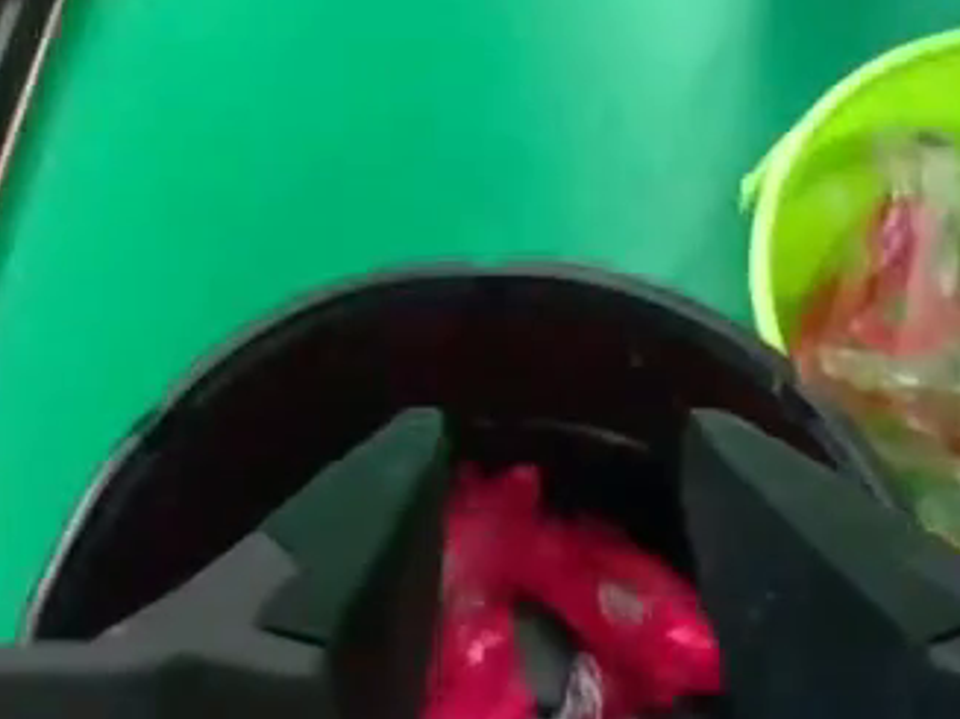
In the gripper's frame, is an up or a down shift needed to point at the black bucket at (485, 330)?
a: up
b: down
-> b: down
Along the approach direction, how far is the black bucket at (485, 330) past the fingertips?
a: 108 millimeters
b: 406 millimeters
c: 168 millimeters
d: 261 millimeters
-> a: 108 millimeters
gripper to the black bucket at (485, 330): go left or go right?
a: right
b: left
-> b: left
